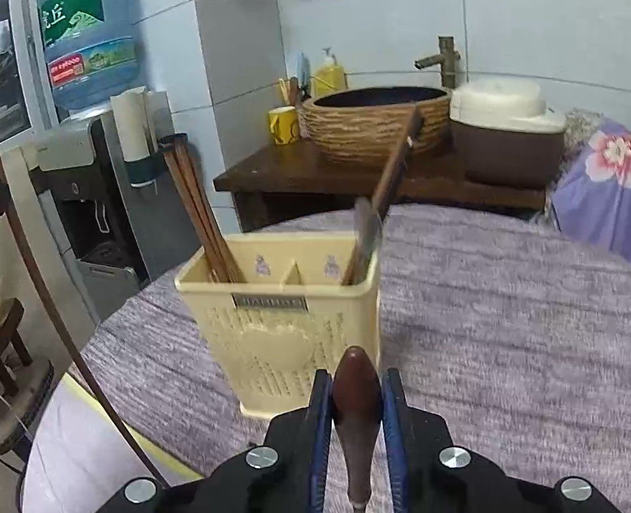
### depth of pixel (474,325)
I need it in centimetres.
Somewhere near 40.3 centimetres.

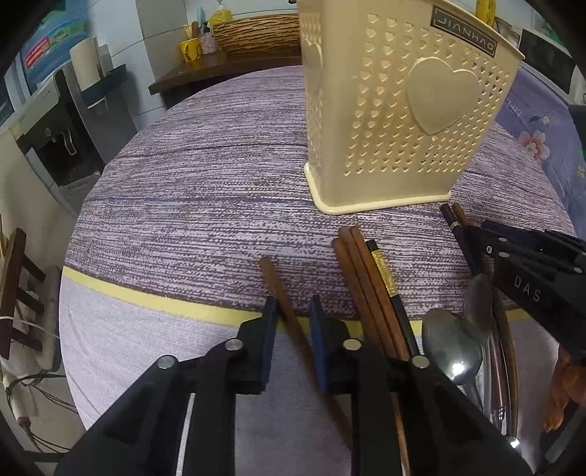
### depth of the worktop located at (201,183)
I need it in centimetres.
Somewhere near 18.3 centimetres.

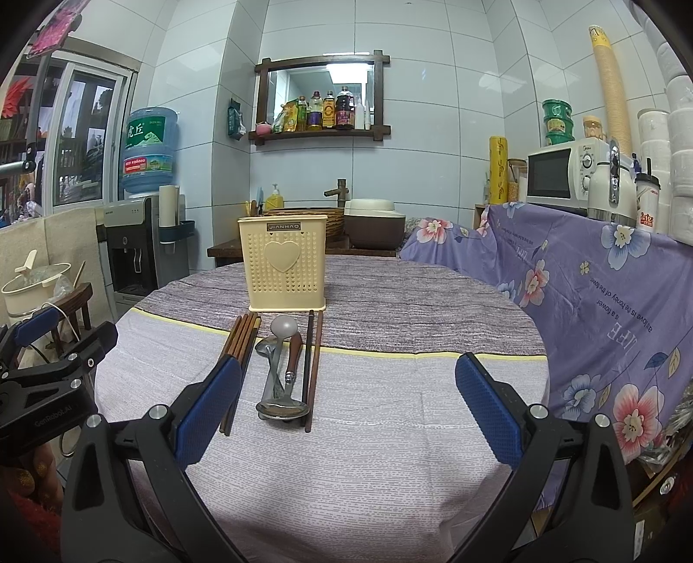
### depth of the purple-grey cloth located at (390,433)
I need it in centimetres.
Somewhere near 19.5 centimetres.

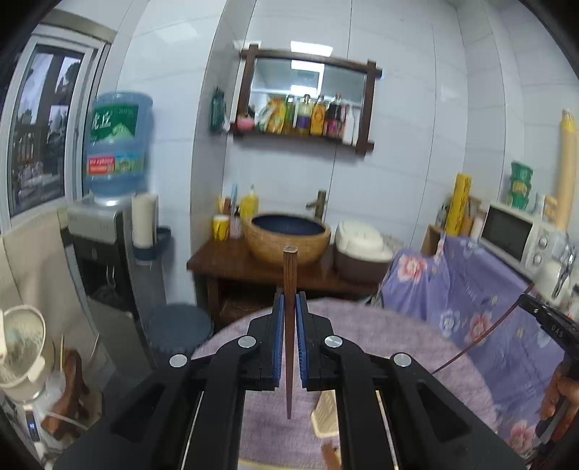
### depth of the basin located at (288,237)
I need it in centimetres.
Somewhere near 82.7 centimetres.

